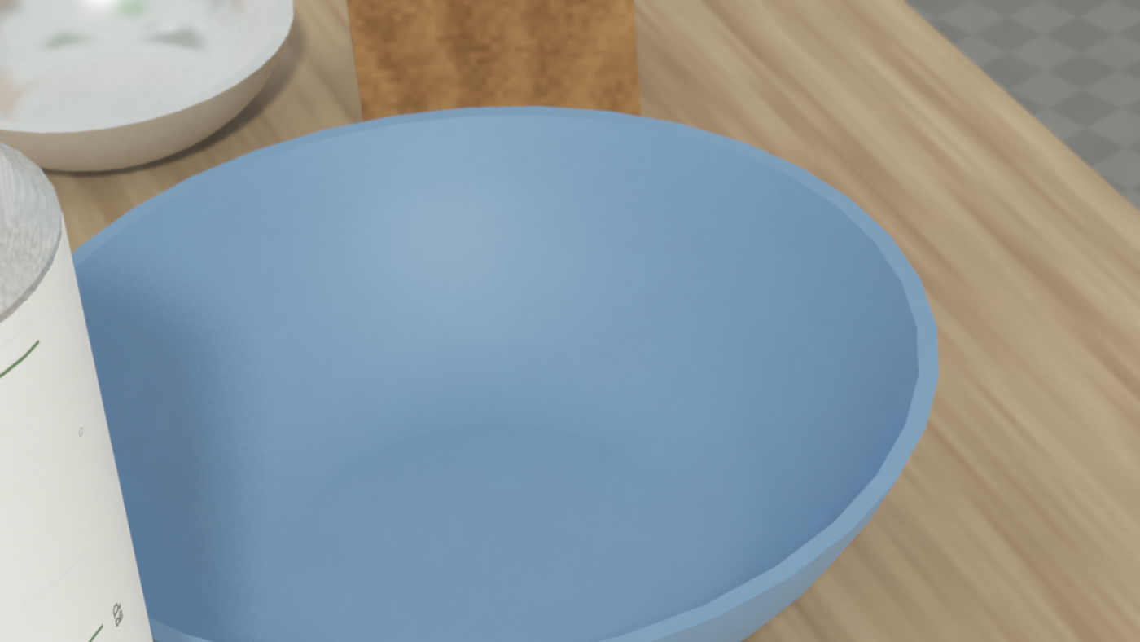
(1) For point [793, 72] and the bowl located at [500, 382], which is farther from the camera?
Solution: point [793, 72]
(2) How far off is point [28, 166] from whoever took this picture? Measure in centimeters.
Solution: 30.0
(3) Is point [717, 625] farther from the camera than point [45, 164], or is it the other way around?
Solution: point [45, 164]
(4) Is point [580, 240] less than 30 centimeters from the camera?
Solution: no
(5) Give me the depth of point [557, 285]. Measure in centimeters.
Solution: 47.7
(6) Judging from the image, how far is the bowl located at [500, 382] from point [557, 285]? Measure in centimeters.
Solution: 2.0
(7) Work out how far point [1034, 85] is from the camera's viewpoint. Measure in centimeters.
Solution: 176.9
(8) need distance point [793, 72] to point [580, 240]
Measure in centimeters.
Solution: 10.4
